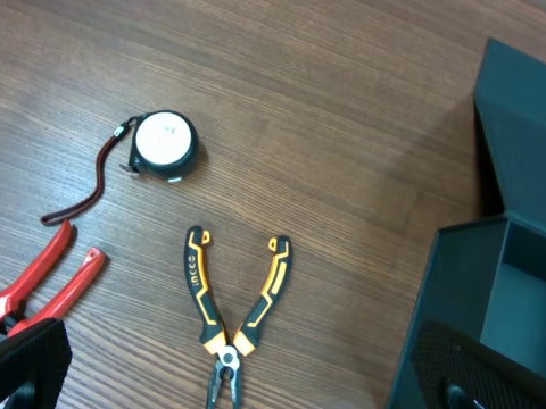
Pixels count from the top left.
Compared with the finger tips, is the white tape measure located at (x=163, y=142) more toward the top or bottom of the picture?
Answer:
top
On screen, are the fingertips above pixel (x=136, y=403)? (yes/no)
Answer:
yes
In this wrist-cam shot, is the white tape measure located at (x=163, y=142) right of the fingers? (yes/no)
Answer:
no
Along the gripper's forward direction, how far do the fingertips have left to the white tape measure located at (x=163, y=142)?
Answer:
around 8.7 inches
